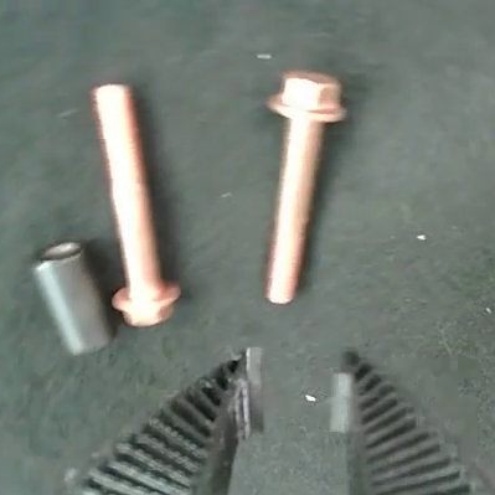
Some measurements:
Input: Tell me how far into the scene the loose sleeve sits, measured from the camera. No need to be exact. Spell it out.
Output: Nineteen centimetres
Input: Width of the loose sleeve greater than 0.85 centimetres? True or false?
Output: True
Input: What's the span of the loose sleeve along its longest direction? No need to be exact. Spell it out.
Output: Four centimetres
